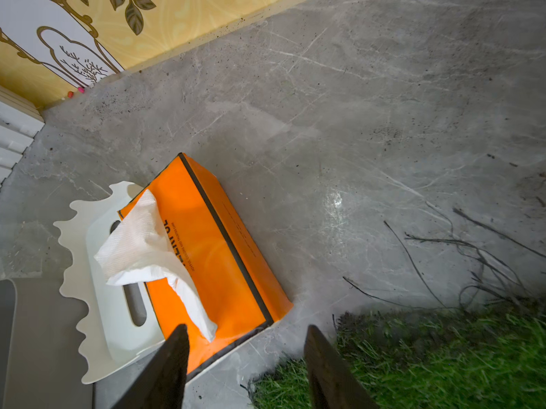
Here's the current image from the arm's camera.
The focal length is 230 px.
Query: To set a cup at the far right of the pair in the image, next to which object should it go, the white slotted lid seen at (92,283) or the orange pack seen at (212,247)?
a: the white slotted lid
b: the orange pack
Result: b: the orange pack
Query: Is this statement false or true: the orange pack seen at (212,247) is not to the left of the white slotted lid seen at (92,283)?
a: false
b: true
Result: b: true
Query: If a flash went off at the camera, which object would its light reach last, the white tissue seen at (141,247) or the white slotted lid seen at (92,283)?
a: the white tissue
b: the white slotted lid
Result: b: the white slotted lid
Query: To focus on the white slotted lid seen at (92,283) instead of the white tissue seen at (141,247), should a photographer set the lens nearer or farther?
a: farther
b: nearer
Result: a: farther
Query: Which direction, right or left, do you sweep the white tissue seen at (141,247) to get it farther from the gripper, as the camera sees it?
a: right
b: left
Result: b: left
